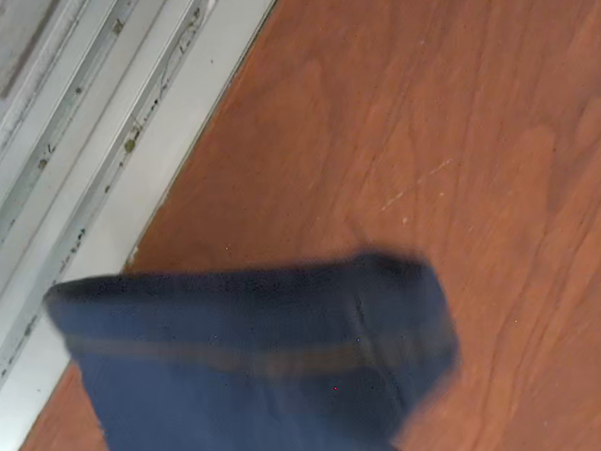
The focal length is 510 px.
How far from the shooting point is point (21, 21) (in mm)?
243

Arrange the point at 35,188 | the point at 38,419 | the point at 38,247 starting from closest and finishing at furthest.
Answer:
the point at 38,419, the point at 38,247, the point at 35,188

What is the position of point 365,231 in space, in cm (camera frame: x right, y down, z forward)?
(3.0, 0.4, 23.7)

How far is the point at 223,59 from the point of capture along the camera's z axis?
0.842ft

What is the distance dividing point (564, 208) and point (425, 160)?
0.237ft

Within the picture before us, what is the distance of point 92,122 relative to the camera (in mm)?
274

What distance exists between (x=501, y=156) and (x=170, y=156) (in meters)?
0.155

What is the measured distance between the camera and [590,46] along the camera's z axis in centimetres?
25.7

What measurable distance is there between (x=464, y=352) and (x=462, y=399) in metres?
0.021

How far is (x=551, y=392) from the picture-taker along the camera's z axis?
0.786 ft

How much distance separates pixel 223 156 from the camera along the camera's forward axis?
234 millimetres

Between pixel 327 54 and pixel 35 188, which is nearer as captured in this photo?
pixel 327 54

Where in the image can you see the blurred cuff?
(254, 328)

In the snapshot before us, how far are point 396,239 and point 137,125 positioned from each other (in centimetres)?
13.1

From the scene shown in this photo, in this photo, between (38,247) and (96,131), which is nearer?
(38,247)

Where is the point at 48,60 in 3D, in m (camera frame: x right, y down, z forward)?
(-0.125, -0.073, 0.277)

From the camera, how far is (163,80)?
257mm

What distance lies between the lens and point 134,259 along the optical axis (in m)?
0.226
